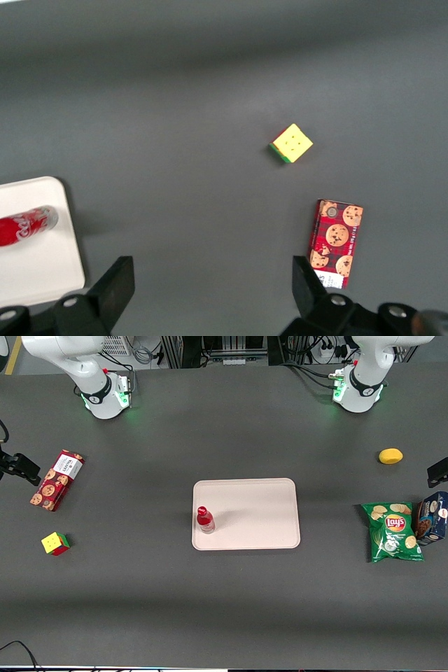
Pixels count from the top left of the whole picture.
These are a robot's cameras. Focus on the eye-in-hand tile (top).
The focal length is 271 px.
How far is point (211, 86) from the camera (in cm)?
58.1
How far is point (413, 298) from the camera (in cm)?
61.2
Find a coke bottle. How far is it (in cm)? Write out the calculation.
Location: (24, 225)
Edges: (23, 212), (30, 236)
Size in pixels = sqrt((30 - 23)**2 + (236 - 212)**2) = 25 px
Actual size ~ 4.6 cm
Depth = focal length * actual size / size in pixels = 271 * 4.6 / 25 = 49.9 cm
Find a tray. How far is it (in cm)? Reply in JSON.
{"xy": [42, 269], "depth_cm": 58.9}
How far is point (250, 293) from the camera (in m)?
0.604
